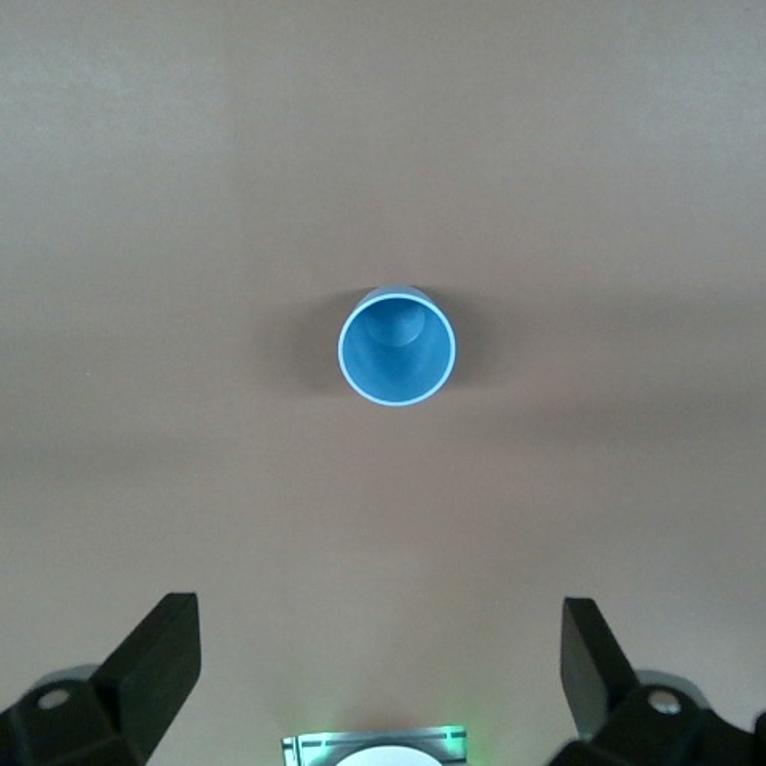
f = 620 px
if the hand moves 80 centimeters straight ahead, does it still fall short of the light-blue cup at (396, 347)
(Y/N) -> N
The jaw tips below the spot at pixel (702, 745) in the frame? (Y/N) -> N.
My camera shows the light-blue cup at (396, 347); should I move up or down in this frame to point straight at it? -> Move the hand up.
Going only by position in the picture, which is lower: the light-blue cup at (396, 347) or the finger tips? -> In the picture, the finger tips appear lower than the light-blue cup at (396, 347).
